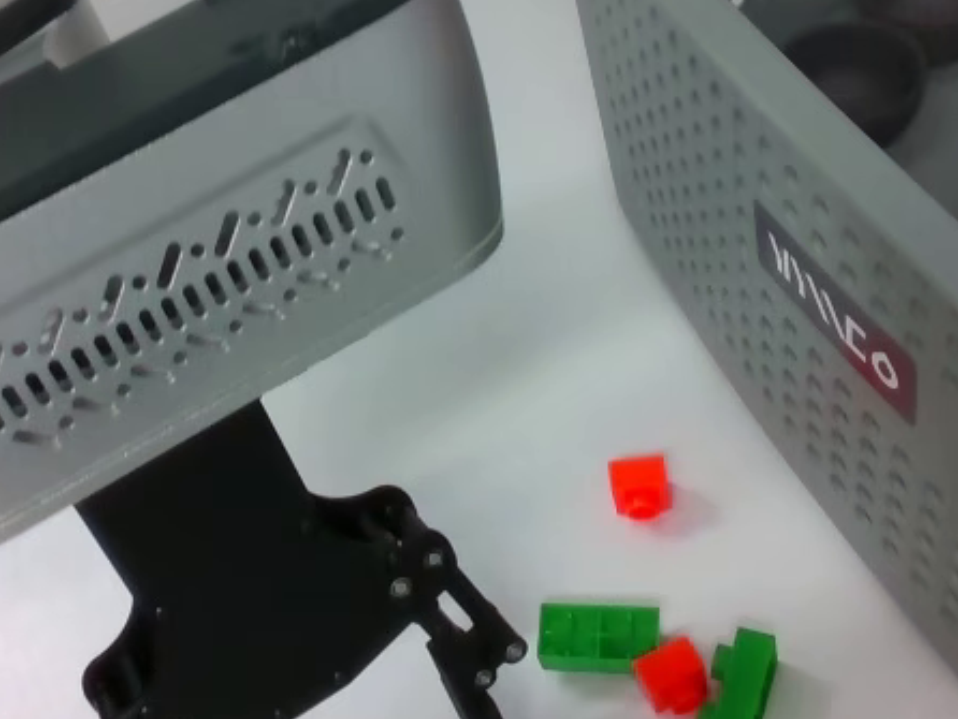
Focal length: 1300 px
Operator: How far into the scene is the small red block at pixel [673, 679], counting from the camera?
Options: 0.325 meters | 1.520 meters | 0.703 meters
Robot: 0.325 meters
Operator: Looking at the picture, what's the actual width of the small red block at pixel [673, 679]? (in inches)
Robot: 0.6 inches
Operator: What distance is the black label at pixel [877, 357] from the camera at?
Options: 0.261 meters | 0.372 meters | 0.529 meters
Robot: 0.261 meters
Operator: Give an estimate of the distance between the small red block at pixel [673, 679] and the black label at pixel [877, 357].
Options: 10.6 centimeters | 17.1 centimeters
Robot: 10.6 centimeters
